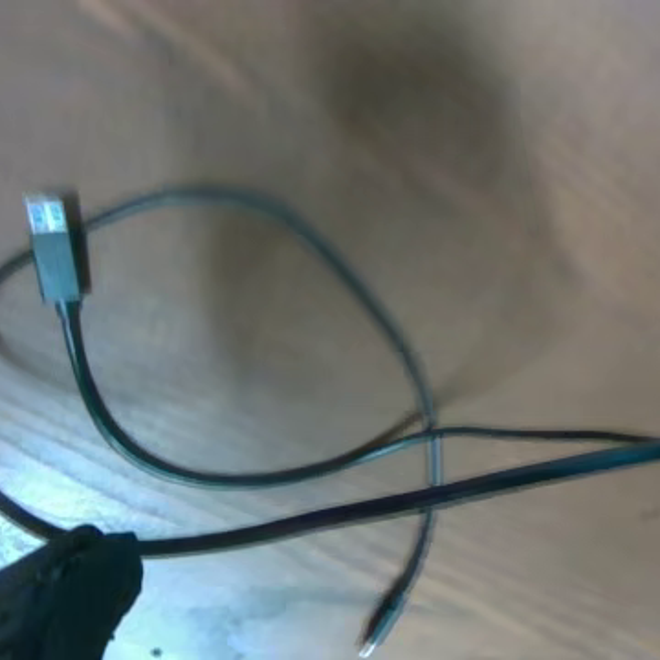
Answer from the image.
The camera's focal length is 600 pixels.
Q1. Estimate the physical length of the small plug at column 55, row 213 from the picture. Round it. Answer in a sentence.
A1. It comes to about 0.04 m.

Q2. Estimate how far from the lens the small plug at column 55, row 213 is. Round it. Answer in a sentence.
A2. It's roughly 0.24 m from the lens.

